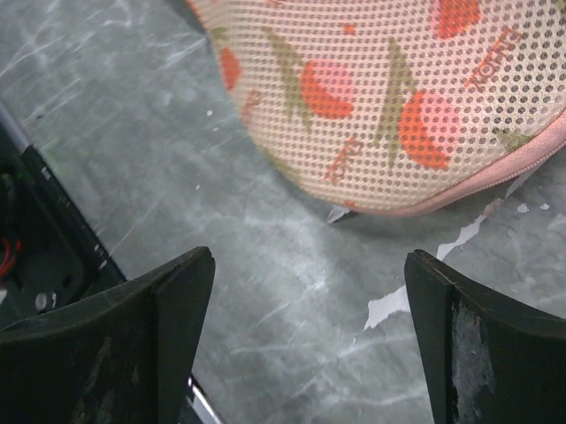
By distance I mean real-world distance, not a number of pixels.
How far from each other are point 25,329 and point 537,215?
17.6 centimetres

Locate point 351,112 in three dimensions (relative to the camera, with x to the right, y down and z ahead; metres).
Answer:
(0.027, -0.039, 0.147)

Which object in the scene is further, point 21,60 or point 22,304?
point 21,60

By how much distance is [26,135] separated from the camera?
308mm

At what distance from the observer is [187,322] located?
12.4 cm

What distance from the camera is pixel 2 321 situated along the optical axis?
0.305m

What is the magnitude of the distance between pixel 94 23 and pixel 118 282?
0.179 metres

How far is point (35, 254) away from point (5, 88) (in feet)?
0.457

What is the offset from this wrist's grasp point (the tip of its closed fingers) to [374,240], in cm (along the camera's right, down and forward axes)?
(3.5, -0.4, 3.7)

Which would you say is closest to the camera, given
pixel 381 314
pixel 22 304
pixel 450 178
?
pixel 450 178

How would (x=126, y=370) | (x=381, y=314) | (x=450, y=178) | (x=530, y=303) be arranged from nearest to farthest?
(x=126, y=370) < (x=450, y=178) < (x=530, y=303) < (x=381, y=314)

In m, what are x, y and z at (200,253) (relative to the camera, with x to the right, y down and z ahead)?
(-0.029, 0.014, 0.138)

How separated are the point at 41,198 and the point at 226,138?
151mm

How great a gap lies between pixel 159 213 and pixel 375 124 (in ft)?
0.517

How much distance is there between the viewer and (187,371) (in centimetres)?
12.4

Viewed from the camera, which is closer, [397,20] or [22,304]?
[397,20]

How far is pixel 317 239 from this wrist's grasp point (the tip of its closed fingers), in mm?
51

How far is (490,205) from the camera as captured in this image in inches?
6.37

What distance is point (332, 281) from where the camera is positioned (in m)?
0.196

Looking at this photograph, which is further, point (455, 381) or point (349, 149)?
point (349, 149)

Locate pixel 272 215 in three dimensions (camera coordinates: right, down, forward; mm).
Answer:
(-5, 2, 212)

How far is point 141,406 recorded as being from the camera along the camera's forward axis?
94 mm

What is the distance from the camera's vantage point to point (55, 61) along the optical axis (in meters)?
0.296

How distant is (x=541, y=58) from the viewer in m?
0.116

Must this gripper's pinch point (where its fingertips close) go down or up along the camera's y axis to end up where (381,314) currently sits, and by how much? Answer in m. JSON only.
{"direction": "down", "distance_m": 0.032}

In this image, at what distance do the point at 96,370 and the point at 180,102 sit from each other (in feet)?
0.636

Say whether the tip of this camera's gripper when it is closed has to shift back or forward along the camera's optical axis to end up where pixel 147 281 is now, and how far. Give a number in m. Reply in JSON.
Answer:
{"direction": "back", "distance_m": 0.040}
